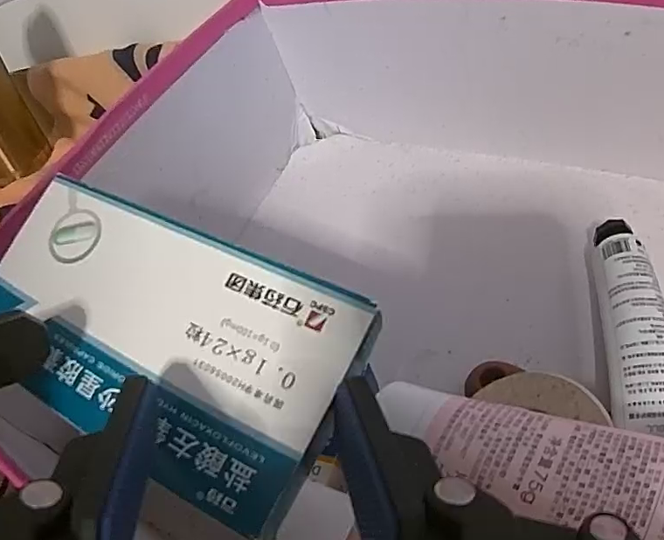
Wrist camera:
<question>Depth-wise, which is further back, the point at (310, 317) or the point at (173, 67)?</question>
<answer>point at (173, 67)</answer>
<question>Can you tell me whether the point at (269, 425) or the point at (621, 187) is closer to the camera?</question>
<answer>point at (269, 425)</answer>
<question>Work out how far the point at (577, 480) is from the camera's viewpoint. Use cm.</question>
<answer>11.7</answer>
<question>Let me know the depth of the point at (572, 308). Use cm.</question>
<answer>20.6</answer>
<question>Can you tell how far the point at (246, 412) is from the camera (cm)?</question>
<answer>12.7</answer>
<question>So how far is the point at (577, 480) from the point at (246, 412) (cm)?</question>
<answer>8.5</answer>
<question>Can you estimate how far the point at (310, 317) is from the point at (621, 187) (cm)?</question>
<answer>18.9</answer>
